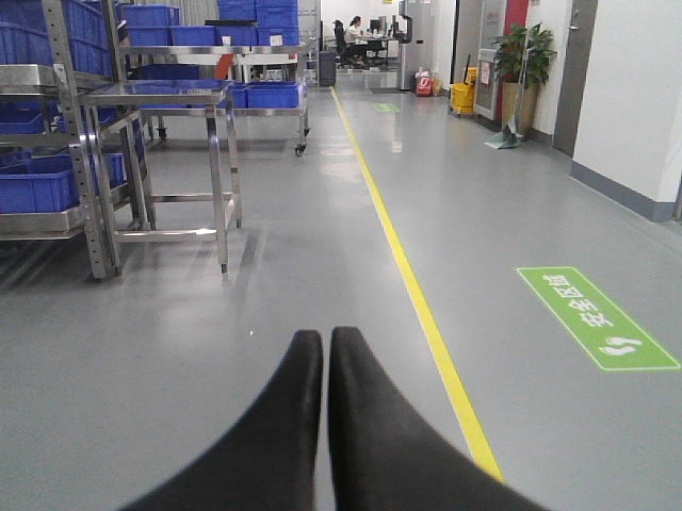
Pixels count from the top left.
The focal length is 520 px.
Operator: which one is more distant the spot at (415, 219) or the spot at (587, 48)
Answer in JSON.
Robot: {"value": "spot at (587, 48)"}
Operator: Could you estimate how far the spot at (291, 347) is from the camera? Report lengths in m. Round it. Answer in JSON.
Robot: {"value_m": 0.1}
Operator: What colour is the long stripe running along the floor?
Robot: The long stripe on the floor is yellow.
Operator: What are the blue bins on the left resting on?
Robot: Metal shelving racks
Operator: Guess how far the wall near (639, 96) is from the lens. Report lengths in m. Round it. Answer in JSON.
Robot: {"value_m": 3.0}
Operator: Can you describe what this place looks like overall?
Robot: It is a clean indoor workspace with a shiny grey floor and a marked walkway running into the distance. Metal racks and tables holding plastic bins stand on the left, while white walls, doors and a potted plant are on the right. Someone is seated at a desk far in the back.
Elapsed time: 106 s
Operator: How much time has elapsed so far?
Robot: The elapsed time is 106 seconds.
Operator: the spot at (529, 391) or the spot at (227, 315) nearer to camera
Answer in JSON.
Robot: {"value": "spot at (529, 391)"}
